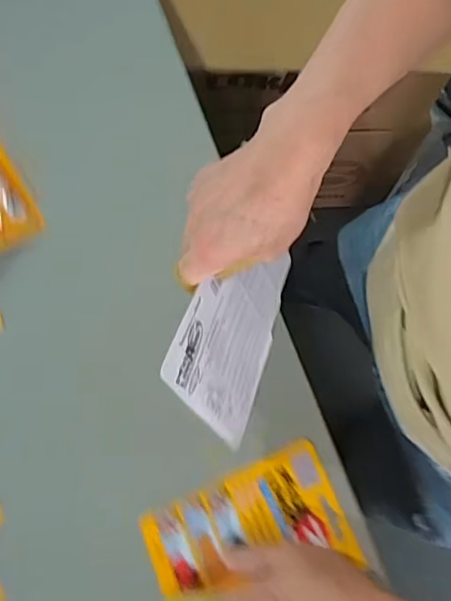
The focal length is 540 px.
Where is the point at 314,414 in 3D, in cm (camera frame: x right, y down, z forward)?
(8.5, 10.1, 53.5)

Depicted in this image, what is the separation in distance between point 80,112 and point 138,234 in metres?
0.19

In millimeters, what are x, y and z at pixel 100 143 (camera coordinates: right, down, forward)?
(-170, -219, 704)

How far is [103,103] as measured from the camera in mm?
679

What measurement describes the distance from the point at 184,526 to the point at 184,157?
1.549ft

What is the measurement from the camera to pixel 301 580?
0.45m

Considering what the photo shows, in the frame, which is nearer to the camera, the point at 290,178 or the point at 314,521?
the point at 290,178

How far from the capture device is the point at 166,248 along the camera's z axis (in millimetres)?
778

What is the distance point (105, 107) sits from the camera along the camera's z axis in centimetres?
68.3

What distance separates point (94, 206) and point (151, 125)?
5.42 inches

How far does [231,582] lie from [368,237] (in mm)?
372

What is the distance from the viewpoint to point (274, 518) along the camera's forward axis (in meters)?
0.49

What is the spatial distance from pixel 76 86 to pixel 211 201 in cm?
41.3

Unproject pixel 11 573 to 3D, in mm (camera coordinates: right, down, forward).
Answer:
(-209, 257, 575)

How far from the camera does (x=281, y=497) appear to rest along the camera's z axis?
49.7cm

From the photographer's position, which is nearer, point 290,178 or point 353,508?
point 290,178

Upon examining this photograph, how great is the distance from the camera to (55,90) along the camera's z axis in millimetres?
648

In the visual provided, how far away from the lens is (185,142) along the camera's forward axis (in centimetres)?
73.8

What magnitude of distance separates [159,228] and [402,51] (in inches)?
19.90

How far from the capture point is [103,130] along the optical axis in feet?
2.29
